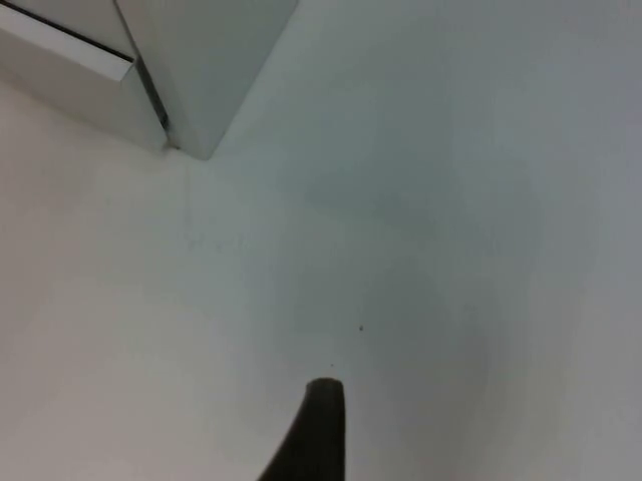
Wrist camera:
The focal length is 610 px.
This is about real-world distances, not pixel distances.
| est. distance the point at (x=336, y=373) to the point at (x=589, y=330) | 0.152 meters |
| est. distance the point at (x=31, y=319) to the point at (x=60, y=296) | 0.020 meters |
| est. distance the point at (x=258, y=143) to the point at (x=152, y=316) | 0.129 meters |
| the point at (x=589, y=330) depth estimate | 0.365 meters |
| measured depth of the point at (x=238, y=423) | 0.342 meters |
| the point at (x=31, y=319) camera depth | 0.357 meters |
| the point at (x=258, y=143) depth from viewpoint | 0.397 meters |
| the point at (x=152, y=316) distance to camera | 0.360 meters |
